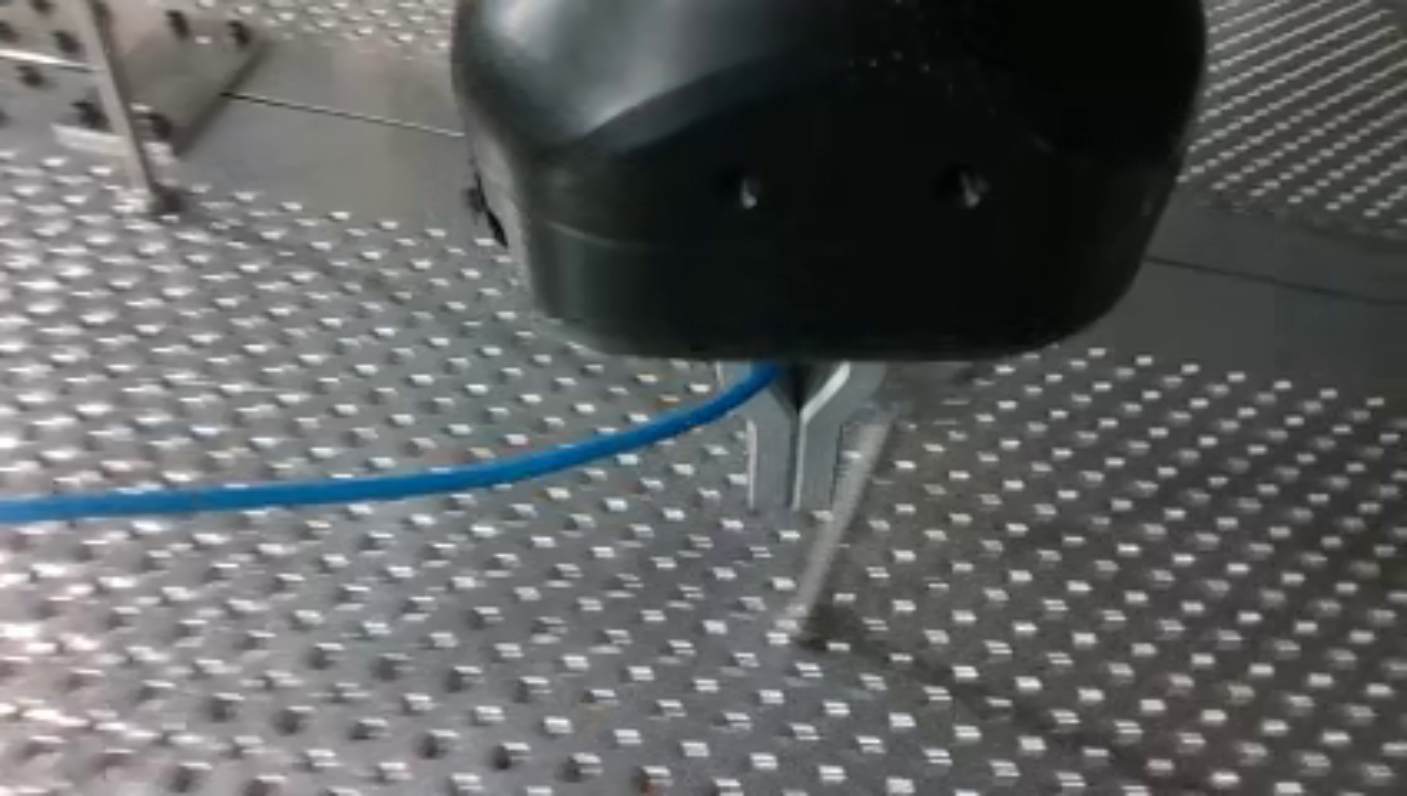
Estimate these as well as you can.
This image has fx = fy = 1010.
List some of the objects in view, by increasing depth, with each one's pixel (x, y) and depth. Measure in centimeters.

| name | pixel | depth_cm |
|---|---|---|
| metal rod | [798, 618] | 31.6 |
| metal rod | [97, 34] | 35.2 |

